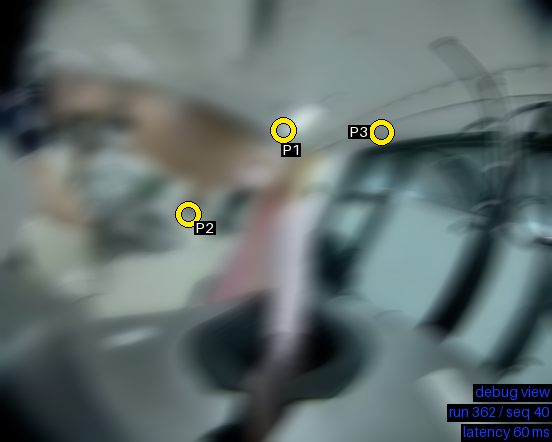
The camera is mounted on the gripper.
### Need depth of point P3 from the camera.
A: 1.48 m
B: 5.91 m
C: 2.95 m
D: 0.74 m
A

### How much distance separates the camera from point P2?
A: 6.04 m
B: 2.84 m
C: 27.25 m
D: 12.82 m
B

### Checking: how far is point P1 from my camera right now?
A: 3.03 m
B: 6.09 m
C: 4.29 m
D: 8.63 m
A

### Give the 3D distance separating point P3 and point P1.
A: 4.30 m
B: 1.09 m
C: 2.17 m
C

